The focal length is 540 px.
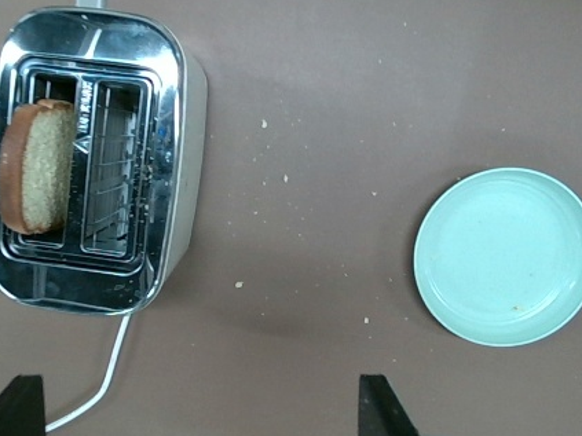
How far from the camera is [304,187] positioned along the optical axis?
1.992ft

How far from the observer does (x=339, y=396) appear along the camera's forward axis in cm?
64.8

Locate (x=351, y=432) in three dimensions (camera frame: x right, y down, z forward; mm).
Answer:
(70, 253, 655)

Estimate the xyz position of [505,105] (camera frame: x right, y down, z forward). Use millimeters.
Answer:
(235, -125, 605)

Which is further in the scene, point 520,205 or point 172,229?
point 520,205

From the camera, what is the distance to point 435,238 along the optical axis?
0.61 meters

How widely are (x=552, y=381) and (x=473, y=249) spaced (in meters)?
0.18

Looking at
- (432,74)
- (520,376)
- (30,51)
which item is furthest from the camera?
(520,376)

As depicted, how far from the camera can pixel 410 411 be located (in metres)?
0.66

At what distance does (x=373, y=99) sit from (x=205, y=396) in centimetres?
39.7

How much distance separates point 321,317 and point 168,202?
0.912 ft

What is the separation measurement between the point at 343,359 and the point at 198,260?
204 millimetres

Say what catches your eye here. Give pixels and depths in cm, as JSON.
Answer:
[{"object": "pale green plate", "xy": [504, 256], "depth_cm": 62.3}, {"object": "toaster", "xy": [182, 124], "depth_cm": 41.5}]

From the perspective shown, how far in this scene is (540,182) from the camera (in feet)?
1.99

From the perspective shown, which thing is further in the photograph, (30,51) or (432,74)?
(432,74)

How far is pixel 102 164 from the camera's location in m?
0.42

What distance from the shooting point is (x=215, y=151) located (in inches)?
23.45

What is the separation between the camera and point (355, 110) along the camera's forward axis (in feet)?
1.96
